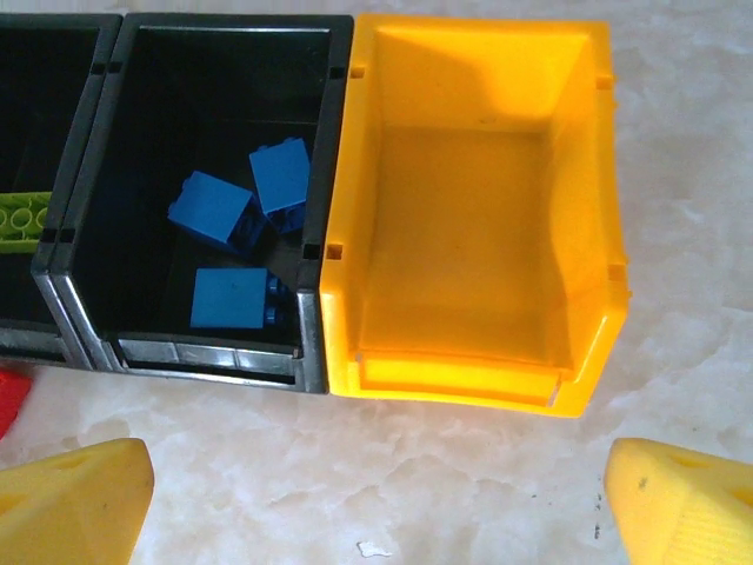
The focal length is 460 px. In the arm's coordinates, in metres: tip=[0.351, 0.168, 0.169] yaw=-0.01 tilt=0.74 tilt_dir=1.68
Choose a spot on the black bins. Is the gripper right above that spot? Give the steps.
Black bins: pixel (235, 21)
Spot straight below the gripper: (409, 438)
Offset right in the picture ≈ -0.079 m
Offset up in the picture ≈ 0.201 m
Picture right, in the arm's axes = (cos(yaw), sin(yaw)) = (cos(-0.01), sin(-0.01)) = (1.000, -0.010)
Picture up, in the arm's axes = (-sin(yaw), cos(yaw)) = (0.010, 1.000)
Move = offset right × picture right + offset up × picture up = -0.079 × (1.000, -0.010) + 0.201 × (0.010, 1.000) = (-0.077, 0.202) m
Goal = tip + move = (0.351, 0.168) + (-0.077, 0.202) = (0.274, 0.370) m
Distance to move = √((-0.077)² + 0.202²) = 0.216 m
Lined up (within 0.02 m)? 0.216 ≥ 0.02, so no
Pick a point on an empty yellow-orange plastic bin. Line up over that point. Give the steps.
Empty yellow-orange plastic bin: pixel (459, 383)
Spot straight below the gripper: (409, 438)
Offset right in the picture ≈ 0.026 m
Offset up in the picture ≈ 0.026 m
Picture right, in the arm's axes = (cos(yaw), sin(yaw)) = (cos(-0.01), sin(-0.01)) = (1.000, -0.010)
Picture up, in the arm's axes = (-sin(yaw), cos(yaw)) = (0.010, 1.000)
Move = offset right × picture right + offset up × picture up = 0.026 × (1.000, -0.010) + 0.026 × (0.010, 1.000) = (0.026, 0.026) m
Goal = tip + move = (0.351, 0.168) + (0.026, 0.026) = (0.377, 0.194) m
Distance to move = √(0.026² + 0.026²) = 0.037 m
Lined up before the move (within 0.02 m)? 0.037 ≥ 0.02, so no
